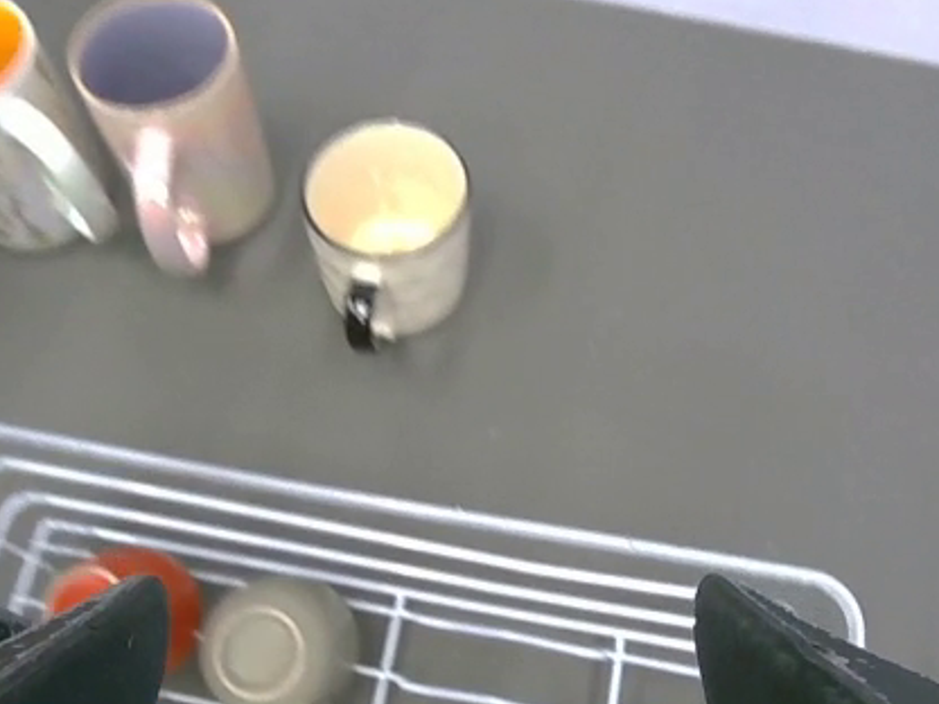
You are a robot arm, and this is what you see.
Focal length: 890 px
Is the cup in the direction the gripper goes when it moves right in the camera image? no
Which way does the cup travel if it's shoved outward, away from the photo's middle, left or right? left
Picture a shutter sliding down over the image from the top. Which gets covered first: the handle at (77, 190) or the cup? the cup
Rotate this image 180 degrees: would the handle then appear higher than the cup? yes
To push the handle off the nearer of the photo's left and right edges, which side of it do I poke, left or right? right
